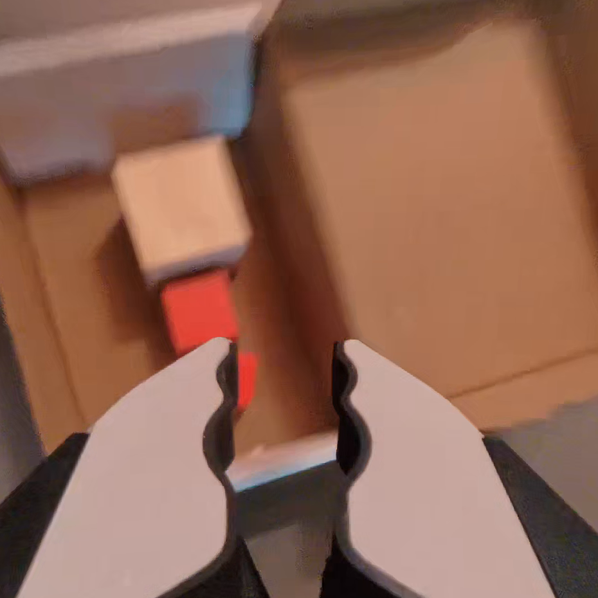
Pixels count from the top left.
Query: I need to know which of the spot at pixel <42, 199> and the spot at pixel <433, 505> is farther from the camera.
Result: The spot at pixel <42, 199> sits farther back.
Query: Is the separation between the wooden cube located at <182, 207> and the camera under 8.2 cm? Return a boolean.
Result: False
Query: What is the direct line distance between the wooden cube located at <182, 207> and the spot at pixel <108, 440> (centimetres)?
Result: Somewhere around 12.1 cm.
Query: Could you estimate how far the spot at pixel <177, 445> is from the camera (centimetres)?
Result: Estimated at 8.8 cm.
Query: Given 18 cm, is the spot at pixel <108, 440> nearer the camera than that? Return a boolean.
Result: True
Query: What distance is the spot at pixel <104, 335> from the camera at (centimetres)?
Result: Looks like 21.6 cm.
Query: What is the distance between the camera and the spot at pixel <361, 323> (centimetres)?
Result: Estimated at 18.5 cm.
